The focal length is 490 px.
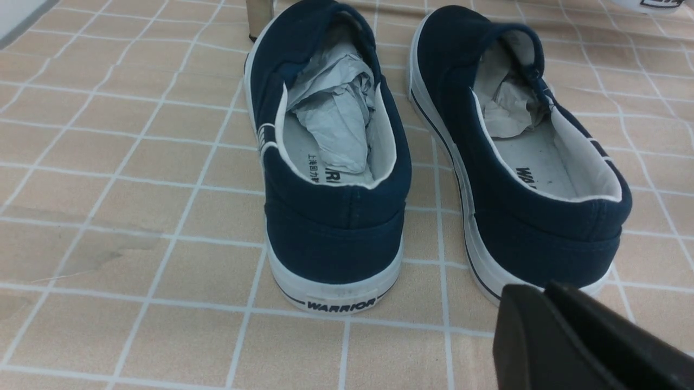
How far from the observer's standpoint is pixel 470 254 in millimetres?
261

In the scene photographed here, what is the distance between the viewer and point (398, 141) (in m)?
0.235

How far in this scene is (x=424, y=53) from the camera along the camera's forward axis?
0.342 m

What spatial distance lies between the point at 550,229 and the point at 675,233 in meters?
0.142

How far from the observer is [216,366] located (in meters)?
0.215

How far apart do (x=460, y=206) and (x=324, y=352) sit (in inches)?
4.91

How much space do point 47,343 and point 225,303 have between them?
3.03 inches

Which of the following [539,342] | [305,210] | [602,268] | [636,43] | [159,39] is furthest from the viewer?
[636,43]

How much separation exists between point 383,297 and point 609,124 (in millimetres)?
239

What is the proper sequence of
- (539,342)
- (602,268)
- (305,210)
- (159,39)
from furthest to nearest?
(159,39) > (602,268) > (305,210) > (539,342)

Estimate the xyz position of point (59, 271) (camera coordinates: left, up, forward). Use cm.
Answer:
(14.3, -3.5, 24.3)

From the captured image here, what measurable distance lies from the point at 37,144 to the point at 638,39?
0.506m

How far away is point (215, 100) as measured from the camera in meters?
0.350

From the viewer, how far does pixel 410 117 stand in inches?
13.93

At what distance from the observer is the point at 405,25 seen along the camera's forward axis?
45.2 cm

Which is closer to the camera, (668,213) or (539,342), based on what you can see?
(539,342)

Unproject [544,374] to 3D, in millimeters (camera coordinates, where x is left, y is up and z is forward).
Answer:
(-33, -30, 84)

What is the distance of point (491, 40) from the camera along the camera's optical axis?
0.265 m

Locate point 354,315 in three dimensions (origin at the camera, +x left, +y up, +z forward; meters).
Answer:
(-0.003, -0.056, 0.237)

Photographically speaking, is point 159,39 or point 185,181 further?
point 159,39

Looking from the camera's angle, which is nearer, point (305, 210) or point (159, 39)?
point (305, 210)

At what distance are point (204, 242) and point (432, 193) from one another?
0.137 meters

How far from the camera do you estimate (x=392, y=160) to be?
0.722 ft
